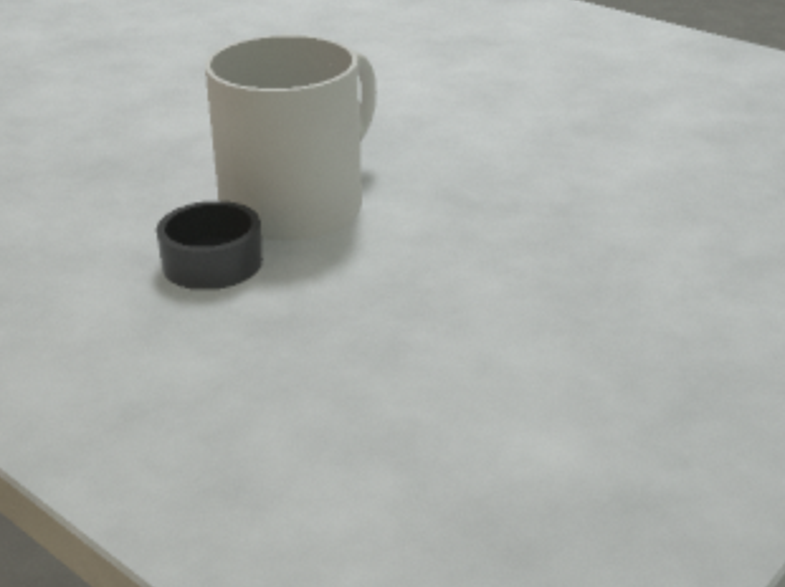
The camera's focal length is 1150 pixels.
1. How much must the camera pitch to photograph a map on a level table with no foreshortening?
57°
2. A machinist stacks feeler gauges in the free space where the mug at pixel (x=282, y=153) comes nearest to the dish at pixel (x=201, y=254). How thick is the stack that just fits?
0.6 cm
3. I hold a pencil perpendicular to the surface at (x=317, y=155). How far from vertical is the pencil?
90°
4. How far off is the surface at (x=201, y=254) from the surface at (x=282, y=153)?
7.5 cm
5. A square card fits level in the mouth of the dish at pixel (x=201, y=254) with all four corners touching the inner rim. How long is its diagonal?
4.8 cm
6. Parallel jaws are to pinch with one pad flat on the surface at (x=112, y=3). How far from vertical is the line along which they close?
0°
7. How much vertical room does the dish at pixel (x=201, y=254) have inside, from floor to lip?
2.1 cm
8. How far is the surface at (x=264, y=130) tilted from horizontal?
90°
